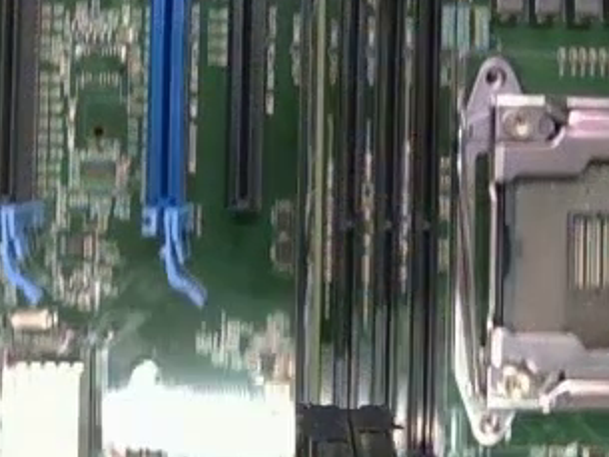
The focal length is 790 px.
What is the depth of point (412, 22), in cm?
21.2
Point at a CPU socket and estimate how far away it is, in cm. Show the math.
Pixel: (602, 294)
Edge pixels: (605, 98), (605, 410)
Size in the image = 410 - 98 = 312 px
Actual size ~ 8.3 cm
Distance = focal length * actual size / size in the image = 790 * 8.3 / 312 = 21.0 cm
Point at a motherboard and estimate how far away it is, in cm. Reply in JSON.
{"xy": [416, 58], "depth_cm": 21.3}
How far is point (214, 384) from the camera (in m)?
0.211
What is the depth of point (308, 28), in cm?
21.2
